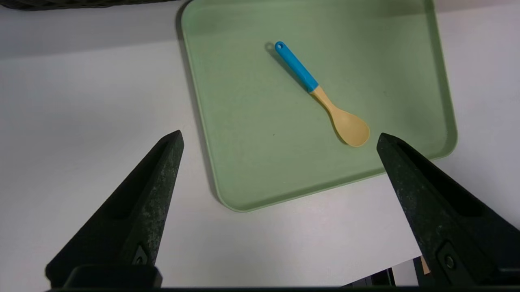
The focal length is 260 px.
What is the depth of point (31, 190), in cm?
27.9
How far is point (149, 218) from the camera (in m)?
0.083
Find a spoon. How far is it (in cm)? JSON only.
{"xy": [352, 129], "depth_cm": 36.2}
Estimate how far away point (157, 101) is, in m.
0.312
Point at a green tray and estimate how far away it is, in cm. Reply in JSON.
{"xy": [363, 43], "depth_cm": 37.9}
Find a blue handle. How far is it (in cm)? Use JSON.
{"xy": [284, 52], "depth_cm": 32.8}
